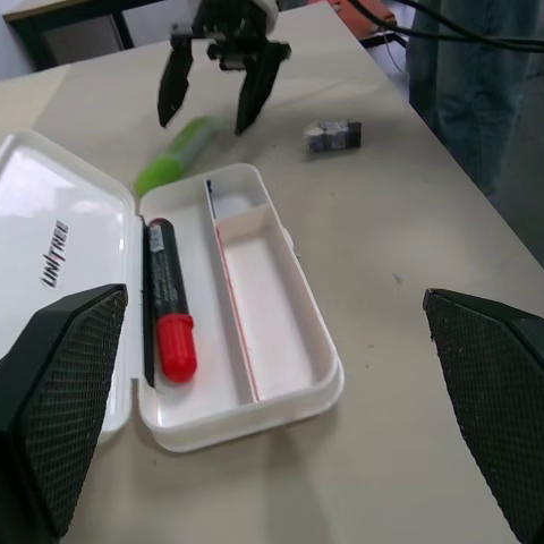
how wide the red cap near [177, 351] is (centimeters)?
1.7 cm
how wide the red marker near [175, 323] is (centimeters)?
1.8 cm
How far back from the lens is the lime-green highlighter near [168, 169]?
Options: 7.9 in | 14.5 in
14.5 in
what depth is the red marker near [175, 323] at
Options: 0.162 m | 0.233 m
0.233 m
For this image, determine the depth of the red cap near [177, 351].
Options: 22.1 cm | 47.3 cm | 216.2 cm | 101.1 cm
22.1 cm
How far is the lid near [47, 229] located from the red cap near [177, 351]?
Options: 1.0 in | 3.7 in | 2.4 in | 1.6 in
3.7 in
